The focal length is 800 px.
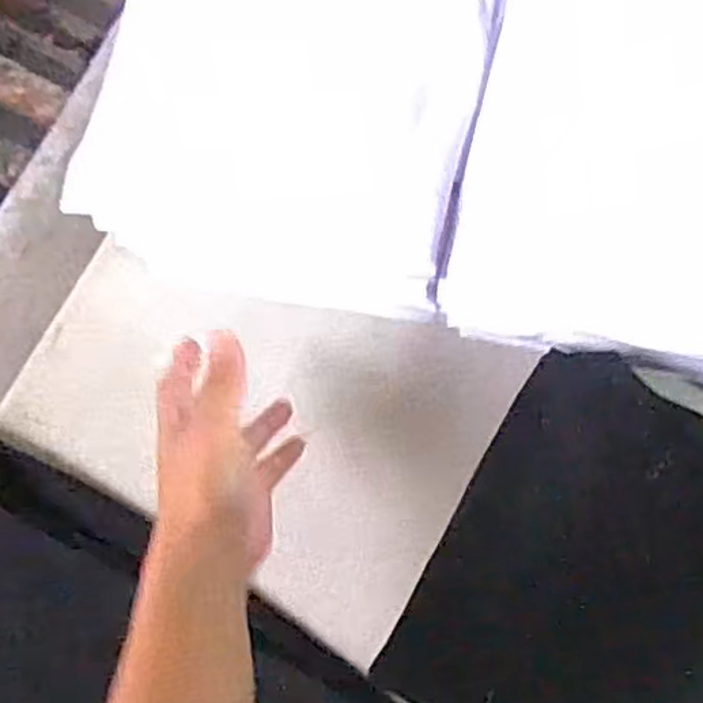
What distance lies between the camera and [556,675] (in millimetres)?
477

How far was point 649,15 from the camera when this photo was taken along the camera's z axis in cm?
47.5

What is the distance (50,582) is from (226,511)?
0.951 ft

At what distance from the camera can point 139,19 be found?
558 mm

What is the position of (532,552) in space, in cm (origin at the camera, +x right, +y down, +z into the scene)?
(12.0, 13.4, 50.2)

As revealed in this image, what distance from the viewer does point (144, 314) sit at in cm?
62.9

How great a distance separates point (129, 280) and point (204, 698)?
34.2 cm

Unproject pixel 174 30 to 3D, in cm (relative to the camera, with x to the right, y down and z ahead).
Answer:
(-10.1, -18.8, 55.5)

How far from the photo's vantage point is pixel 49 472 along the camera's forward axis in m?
0.65

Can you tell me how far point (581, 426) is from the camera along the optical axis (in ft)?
1.63

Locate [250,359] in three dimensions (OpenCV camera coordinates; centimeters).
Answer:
(-6.7, 1.2, 60.4)

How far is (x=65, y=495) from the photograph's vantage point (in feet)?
2.14

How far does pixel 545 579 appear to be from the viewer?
1.622 ft

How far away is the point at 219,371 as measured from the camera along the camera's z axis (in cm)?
43.9
